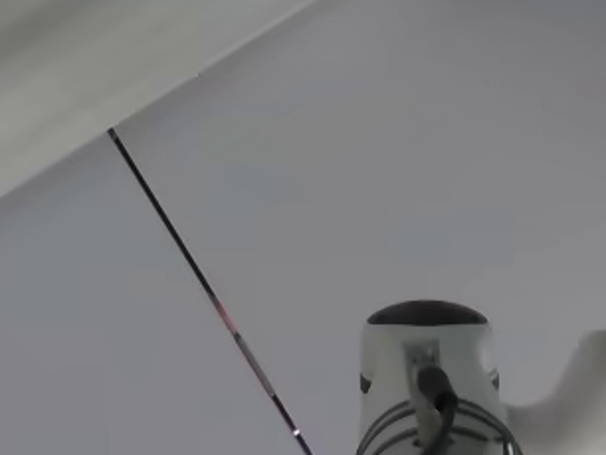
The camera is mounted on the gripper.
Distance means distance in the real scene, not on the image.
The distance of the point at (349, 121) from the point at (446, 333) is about 308 mm.
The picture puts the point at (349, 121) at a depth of 788 mm.
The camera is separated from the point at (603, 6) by 775 mm.
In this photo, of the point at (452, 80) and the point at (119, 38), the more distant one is the point at (452, 80).
